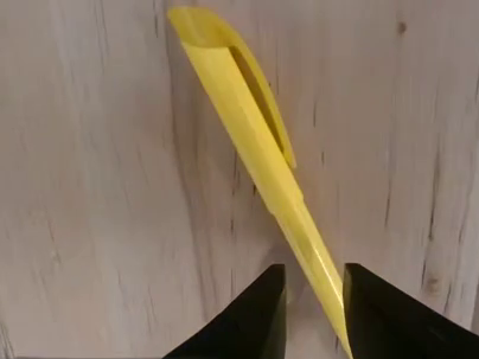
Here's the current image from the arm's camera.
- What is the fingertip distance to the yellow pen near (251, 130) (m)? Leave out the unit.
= 0.046
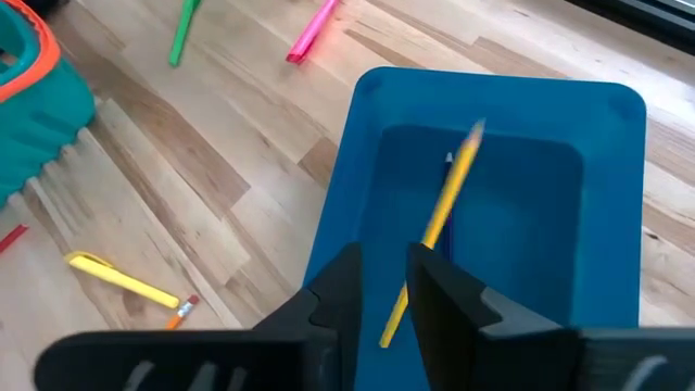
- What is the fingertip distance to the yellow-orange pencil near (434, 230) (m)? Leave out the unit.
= 0.179
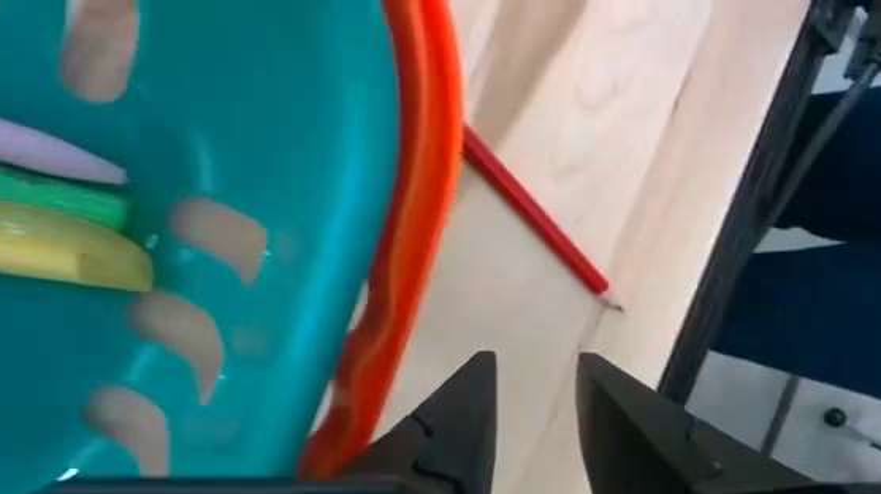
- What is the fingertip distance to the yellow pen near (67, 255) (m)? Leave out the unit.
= 0.115
